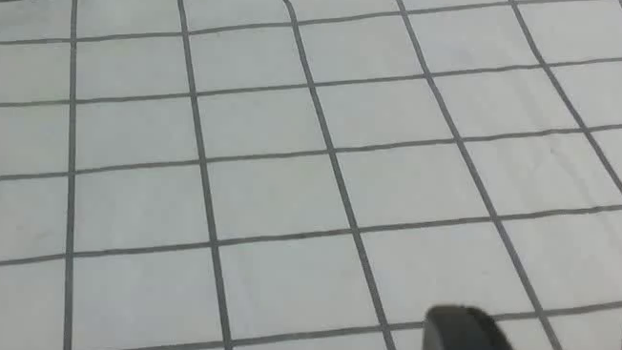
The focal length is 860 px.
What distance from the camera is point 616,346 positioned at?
0.929 ft

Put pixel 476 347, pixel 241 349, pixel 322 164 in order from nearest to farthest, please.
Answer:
pixel 476 347 → pixel 241 349 → pixel 322 164

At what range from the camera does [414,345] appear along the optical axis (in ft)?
0.91

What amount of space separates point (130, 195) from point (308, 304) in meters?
0.08

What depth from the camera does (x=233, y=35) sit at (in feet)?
1.28

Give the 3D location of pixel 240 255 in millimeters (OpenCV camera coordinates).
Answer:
(-24, 28, 298)

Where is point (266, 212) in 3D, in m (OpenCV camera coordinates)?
(-0.016, 0.013, 0.313)

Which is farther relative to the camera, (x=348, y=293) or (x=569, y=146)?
(x=569, y=146)

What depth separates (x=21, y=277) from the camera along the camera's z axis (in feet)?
0.93

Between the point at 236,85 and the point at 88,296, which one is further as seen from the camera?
the point at 236,85

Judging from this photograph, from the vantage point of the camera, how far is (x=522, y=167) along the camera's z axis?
33.9cm

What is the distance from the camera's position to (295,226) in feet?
1.01

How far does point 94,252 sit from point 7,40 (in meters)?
0.14

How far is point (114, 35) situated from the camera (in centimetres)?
38.6

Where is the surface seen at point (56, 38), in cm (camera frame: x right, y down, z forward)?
(-11.5, -6.2, 38.3)

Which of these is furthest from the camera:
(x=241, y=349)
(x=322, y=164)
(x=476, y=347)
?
(x=322, y=164)

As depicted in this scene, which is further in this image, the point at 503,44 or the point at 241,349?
the point at 503,44

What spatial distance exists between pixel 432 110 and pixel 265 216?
0.301ft

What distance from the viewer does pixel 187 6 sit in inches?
15.96

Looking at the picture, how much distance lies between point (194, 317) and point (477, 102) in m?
0.16

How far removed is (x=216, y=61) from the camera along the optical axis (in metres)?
0.38

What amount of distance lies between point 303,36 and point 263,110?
55 millimetres

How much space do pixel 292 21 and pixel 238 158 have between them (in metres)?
0.10
